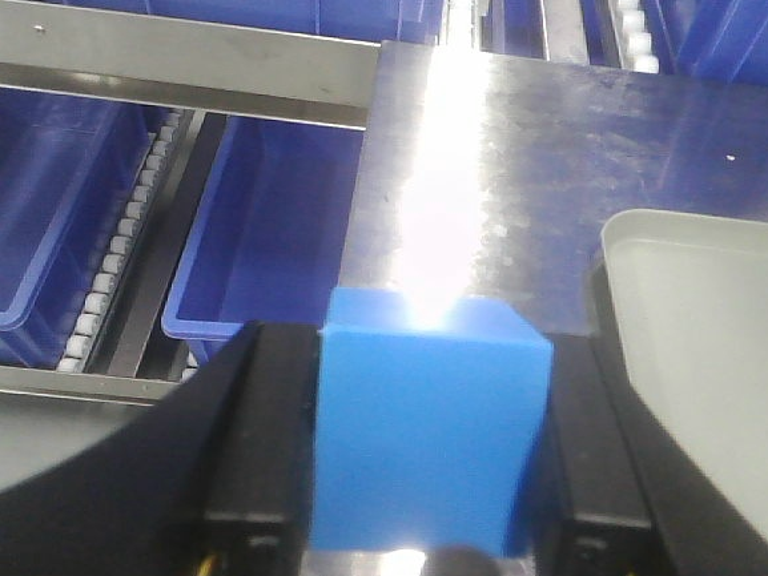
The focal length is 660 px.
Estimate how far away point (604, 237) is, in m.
0.365
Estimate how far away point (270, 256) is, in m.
1.007
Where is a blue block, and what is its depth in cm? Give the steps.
Location: (433, 425)
Edge pixels: (425, 548), (439, 307)
Size in pixels = √((439 − 425)² + (548 − 307)²) = 241 px
Real size ≈ 3.7 cm
Depth = focal length × real size / size in pixels = 660 × 3.7 / 241 = 10.1 cm
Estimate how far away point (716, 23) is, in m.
0.504
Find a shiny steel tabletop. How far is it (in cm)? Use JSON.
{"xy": [530, 160], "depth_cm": 43.2}
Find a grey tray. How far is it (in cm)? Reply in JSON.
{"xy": [746, 346], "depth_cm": 34.7}
